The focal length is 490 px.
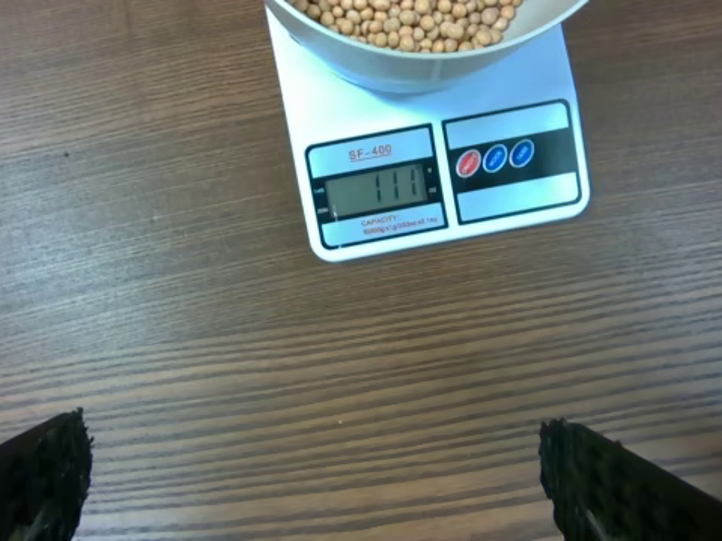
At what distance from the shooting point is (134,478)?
0.26 meters

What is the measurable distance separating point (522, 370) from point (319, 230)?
5.40 inches

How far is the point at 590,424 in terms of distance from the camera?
0.917ft

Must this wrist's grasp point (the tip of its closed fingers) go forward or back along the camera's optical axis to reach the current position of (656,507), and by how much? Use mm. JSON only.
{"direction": "back", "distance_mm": 24}

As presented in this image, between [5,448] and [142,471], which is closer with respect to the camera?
[5,448]

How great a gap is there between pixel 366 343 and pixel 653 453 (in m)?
0.17

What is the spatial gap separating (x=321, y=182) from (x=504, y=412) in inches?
6.38

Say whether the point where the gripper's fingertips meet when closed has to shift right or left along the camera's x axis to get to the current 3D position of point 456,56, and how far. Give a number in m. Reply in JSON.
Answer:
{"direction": "right", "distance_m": 0.041}

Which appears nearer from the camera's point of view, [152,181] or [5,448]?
[5,448]

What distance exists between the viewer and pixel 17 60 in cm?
26.9

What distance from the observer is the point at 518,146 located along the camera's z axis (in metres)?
0.26

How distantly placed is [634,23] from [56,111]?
0.34 m

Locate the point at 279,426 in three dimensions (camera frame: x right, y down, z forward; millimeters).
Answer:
(-46, 87, 269)

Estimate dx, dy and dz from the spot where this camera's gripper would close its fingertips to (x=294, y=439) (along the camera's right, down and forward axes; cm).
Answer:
(-3.0, 6.0, 17.4)

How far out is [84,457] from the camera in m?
0.09

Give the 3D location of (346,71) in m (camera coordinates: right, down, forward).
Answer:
(-0.007, -0.090, 0.220)

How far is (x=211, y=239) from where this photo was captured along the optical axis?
27.1cm

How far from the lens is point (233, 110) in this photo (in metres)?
0.28

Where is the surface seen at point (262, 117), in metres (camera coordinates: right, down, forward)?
(-0.057, -0.087, 0.276)

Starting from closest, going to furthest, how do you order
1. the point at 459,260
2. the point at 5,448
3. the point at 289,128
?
the point at 5,448 → the point at 289,128 → the point at 459,260

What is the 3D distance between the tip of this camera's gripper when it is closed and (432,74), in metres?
0.15

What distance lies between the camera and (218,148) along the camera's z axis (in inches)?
10.76

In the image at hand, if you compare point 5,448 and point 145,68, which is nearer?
point 5,448

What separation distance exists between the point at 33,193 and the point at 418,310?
0.753 ft

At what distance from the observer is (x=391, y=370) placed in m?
0.27

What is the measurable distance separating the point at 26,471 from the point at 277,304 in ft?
0.65

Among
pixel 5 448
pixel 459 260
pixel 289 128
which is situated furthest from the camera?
pixel 459 260
